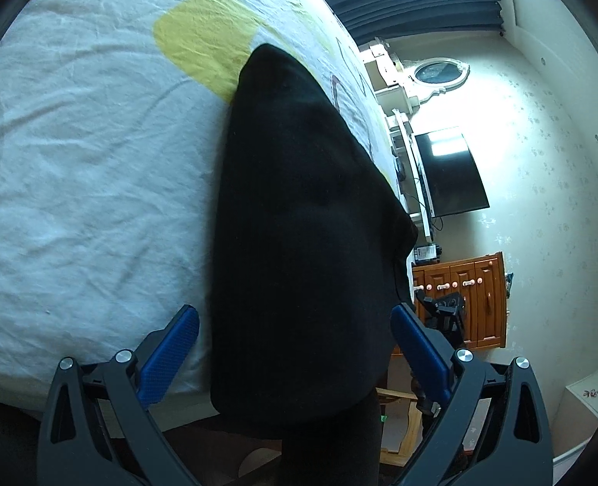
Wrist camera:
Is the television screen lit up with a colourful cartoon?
No, the screen is dark with only a bright reflection on it.
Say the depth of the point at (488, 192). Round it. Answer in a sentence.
The scene depth at the point at (488, 192) is 155 centimeters.
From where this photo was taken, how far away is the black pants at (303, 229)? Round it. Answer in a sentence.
The scene depth at the black pants at (303, 229) is 13 centimeters.
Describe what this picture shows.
A gripper with blue pads is positioned around a black piece of folded cloth on a light-coloured bed, with a television, an oval mirror and a wooden cabinet in the room behind.
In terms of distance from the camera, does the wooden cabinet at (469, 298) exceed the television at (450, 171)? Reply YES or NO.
NO
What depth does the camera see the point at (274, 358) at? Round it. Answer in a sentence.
The camera sees the point at (274, 358) at a depth of 11 centimeters.
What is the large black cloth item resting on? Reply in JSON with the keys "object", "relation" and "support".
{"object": "black cloth item", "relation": "on", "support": "bed"}
